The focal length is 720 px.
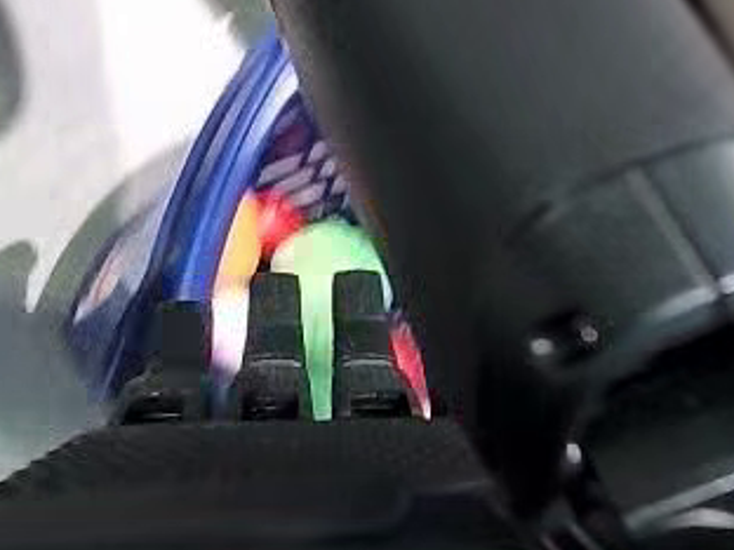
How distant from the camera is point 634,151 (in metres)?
0.054

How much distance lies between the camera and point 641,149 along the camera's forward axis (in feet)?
0.177

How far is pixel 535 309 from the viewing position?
55 millimetres

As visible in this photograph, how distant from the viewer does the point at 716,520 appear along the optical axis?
0.058m

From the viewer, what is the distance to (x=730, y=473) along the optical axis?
0.058 meters

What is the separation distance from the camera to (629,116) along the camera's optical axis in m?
0.055

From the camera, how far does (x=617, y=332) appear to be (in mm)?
52

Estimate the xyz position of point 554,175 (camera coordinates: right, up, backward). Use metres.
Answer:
(0.014, 0.008, -0.055)

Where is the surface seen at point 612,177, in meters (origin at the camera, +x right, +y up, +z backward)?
(0.018, 0.007, -0.053)

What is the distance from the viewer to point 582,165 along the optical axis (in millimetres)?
54

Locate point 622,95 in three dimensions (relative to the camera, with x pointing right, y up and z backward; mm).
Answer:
(20, 14, -56)

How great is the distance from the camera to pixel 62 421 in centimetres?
52.8
